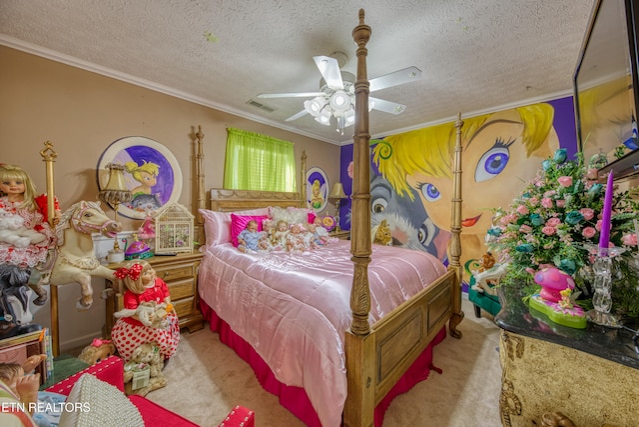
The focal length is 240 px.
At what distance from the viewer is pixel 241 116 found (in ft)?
11.0

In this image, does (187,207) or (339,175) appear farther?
(339,175)

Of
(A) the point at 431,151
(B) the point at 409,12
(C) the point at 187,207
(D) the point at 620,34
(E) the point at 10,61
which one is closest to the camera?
(D) the point at 620,34

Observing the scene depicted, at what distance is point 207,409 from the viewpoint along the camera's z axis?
1576 mm

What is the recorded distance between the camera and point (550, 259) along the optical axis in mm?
1146

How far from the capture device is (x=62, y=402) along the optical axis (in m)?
0.83

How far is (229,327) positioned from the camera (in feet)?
7.38

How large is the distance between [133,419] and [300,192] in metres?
3.57

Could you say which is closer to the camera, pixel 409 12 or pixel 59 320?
pixel 409 12

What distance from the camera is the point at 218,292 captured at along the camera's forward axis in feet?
7.32

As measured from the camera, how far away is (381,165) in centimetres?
430

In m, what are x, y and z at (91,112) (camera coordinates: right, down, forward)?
(-2.18, -0.96, 2.28)

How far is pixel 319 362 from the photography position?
1.25 m

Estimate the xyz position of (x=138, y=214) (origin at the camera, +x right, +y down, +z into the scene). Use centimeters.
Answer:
(-194, 1, 255)

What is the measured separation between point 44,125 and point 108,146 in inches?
16.8

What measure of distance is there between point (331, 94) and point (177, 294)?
2.37 meters

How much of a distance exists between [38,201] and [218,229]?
1366mm

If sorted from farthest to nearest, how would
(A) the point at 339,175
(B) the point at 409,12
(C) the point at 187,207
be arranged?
(A) the point at 339,175 > (C) the point at 187,207 > (B) the point at 409,12

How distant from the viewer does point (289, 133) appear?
3.96 meters

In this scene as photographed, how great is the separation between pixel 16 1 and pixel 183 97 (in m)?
1.35

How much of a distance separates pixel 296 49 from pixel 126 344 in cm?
259

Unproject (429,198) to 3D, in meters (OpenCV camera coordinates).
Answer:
(1.74, -0.24, 3.76)
